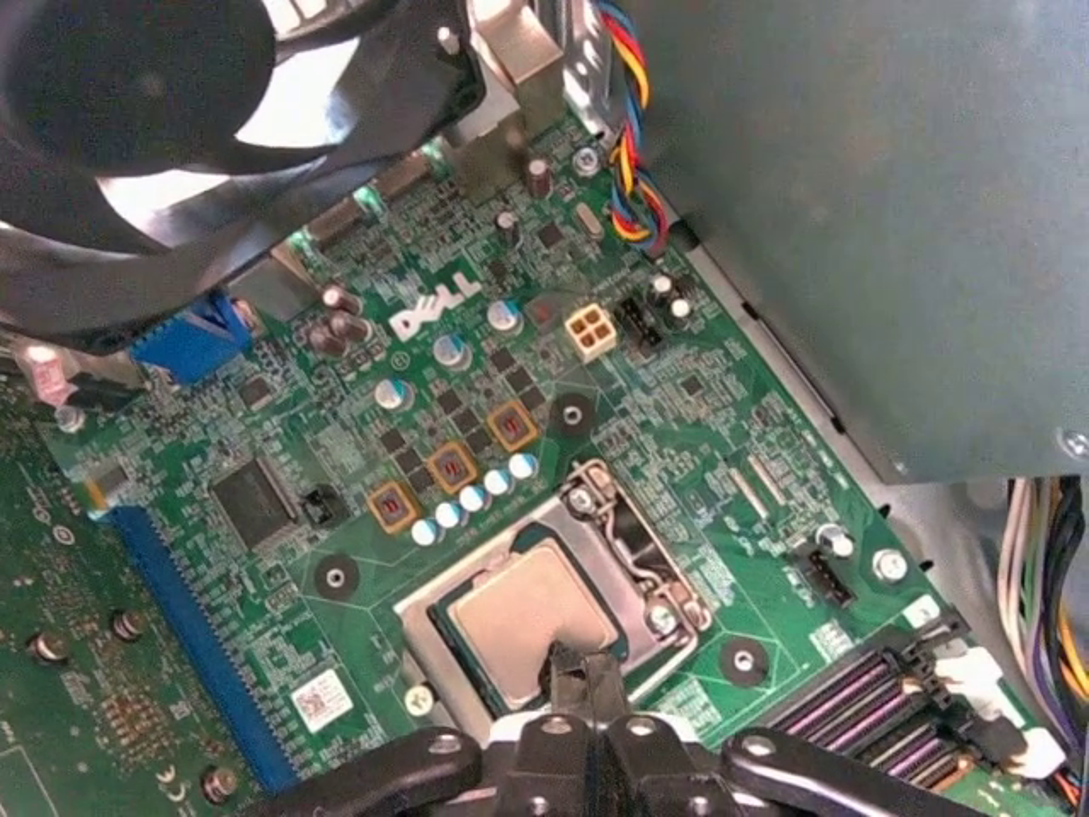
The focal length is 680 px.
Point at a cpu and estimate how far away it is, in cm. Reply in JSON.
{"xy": [519, 618], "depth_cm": 16.8}
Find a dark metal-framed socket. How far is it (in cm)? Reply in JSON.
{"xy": [633, 533], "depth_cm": 17.3}
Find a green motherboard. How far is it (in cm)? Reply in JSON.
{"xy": [257, 411], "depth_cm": 18.6}
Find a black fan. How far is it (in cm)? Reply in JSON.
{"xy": [155, 119], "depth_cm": 9.5}
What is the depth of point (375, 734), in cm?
17.2
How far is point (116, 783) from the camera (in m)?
0.13
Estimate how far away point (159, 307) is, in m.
0.13
